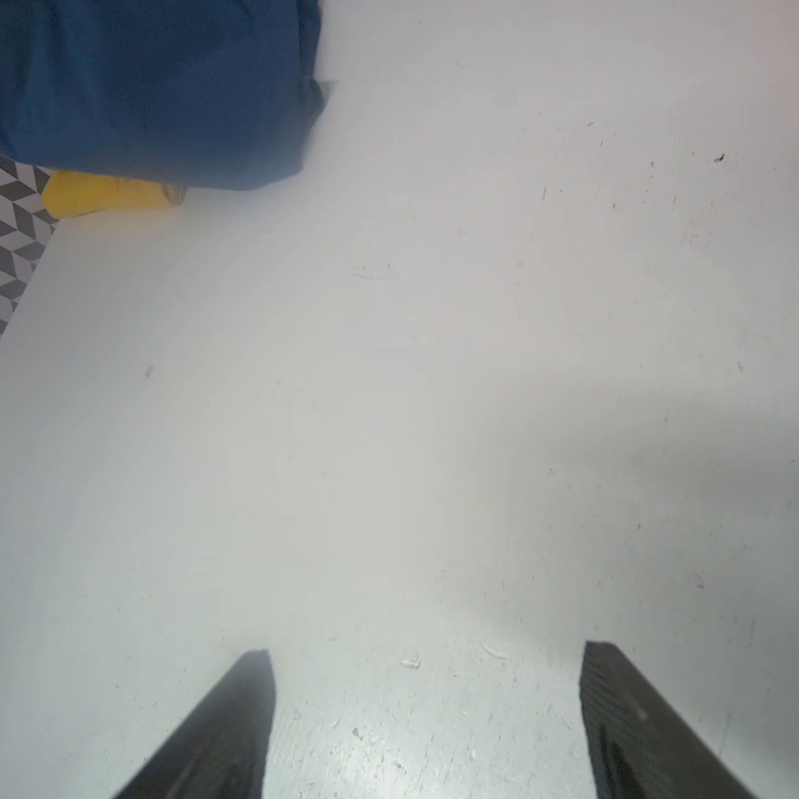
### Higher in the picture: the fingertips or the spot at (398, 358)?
the spot at (398, 358)

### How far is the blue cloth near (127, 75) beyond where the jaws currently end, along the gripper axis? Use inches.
10.7 in

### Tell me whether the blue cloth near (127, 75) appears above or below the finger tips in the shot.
above

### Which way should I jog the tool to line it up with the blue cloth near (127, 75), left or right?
left

